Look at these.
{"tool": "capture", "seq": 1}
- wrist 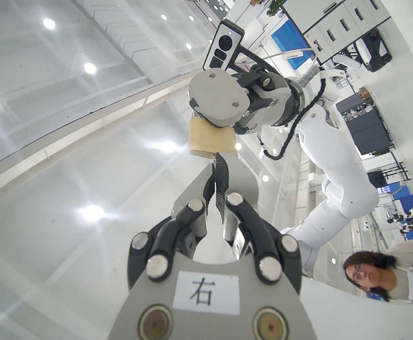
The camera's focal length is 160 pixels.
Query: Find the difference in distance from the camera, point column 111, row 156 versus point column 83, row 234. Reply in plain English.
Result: Depth-wise, point column 111, row 156 exceeds point column 83, row 234 by 0.61 meters.
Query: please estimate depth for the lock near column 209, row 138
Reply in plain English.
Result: The estimated depth of the lock near column 209, row 138 from the camera is 0.14 meters.
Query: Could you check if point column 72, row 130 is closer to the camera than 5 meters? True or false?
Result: true
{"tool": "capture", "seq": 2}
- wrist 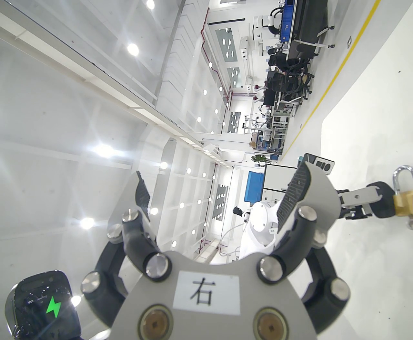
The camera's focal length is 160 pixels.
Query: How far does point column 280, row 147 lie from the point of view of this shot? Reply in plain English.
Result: From the lens, point column 280, row 147 is about 6.39 meters away.
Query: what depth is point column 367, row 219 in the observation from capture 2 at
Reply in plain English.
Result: The distance between the camera and point column 367, row 219 in the observation from capture 2 comes out to 0.32 meters.
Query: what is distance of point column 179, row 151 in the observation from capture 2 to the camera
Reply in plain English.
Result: Relative to the camera, point column 179, row 151 in the observation from capture 2 sits at a depth of 5.60 meters.
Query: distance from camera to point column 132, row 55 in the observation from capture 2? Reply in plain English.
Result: Measured from the camera, point column 132, row 55 in the observation from capture 2 is 3.70 meters away.
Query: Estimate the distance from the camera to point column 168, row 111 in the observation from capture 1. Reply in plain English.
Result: Looking through the camera, point column 168, row 111 in the observation from capture 1 is about 3.81 meters away.
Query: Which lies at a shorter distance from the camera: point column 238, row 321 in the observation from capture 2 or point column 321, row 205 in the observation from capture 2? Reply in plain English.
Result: Of the two, point column 238, row 321 in the observation from capture 2 and point column 321, row 205 in the observation from capture 2, the one nearest the camera is point column 238, row 321 in the observation from capture 2.
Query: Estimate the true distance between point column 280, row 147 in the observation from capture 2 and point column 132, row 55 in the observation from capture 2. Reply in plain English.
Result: The distance from point column 280, row 147 in the observation from capture 2 to point column 132, row 55 in the observation from capture 2 is 5.97 meters.
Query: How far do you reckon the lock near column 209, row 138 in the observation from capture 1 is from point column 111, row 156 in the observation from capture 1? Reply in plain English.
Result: The segment joining the lock near column 209, row 138 in the observation from capture 1 and point column 111, row 156 in the observation from capture 1 has a length of 3.05 meters.
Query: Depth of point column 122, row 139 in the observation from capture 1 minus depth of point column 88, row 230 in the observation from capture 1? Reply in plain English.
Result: The range offset of point column 122, row 139 in the observation from capture 1 beyond point column 88, row 230 in the observation from capture 1 is 0.81 meters.
